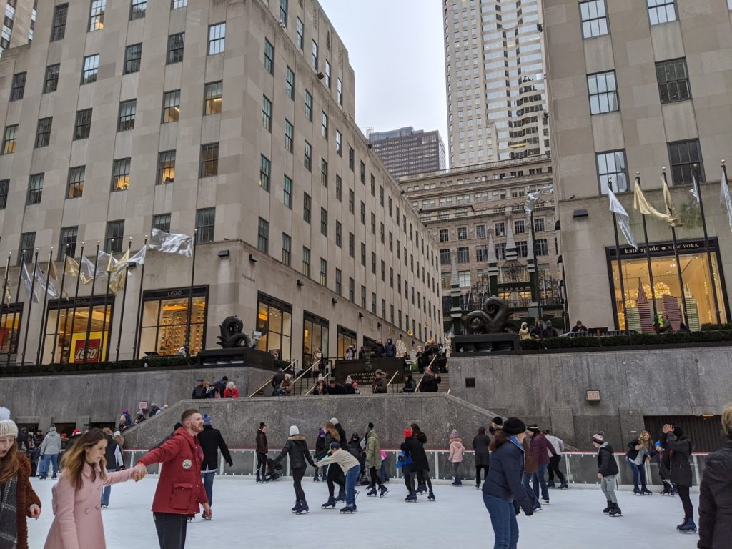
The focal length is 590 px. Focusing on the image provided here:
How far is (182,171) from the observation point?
37.1 meters

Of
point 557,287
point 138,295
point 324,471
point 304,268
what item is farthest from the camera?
point 557,287

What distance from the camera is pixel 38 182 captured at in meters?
41.0

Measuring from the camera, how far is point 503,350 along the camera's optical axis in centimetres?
2391

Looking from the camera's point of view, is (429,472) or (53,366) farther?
(53,366)

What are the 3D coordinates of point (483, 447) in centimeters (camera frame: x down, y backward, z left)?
(484, -1636, -328)

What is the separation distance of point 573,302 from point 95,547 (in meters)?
29.3

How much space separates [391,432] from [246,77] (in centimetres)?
2590

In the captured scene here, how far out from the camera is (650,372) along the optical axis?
2233cm

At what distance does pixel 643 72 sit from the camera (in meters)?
33.2

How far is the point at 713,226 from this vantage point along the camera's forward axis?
3002 cm

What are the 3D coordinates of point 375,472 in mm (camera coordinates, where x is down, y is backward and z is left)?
(5347, -15867, -261)

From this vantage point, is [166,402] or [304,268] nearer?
[166,402]

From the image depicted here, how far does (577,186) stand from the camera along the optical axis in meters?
33.2

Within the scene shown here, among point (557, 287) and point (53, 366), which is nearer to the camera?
point (53, 366)

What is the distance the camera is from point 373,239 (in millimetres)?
60469

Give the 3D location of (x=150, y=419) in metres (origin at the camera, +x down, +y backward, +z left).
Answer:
(5.83, -23.62, 8.68)

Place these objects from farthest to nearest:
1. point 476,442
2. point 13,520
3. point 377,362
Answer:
1. point 377,362
2. point 476,442
3. point 13,520

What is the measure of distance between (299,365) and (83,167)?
65.3 ft

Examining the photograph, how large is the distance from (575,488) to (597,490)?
0.76 metres

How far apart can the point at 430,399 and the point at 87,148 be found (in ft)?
102

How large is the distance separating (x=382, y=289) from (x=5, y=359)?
34.4m

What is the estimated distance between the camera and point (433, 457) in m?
18.1
